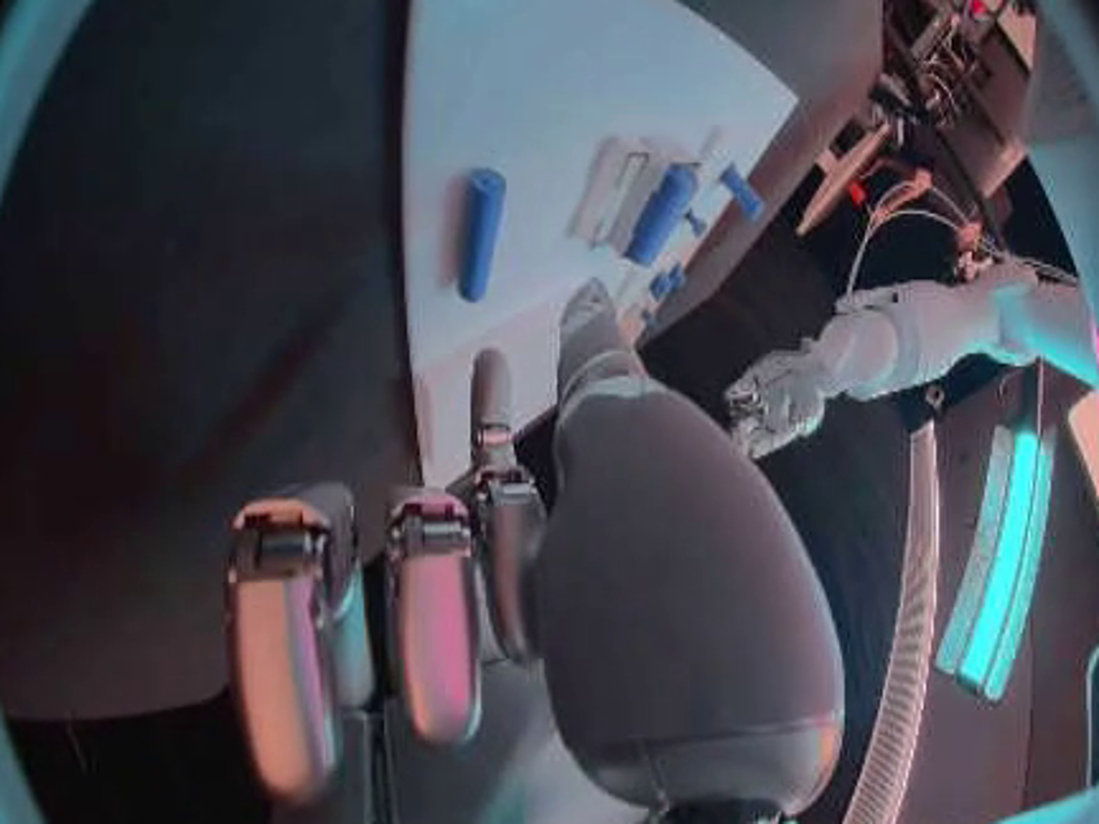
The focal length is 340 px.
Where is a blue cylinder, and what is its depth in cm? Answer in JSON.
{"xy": [484, 189], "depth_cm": 10.9}
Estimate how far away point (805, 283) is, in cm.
151.6
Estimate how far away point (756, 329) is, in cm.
133.6
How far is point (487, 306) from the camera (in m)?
0.19
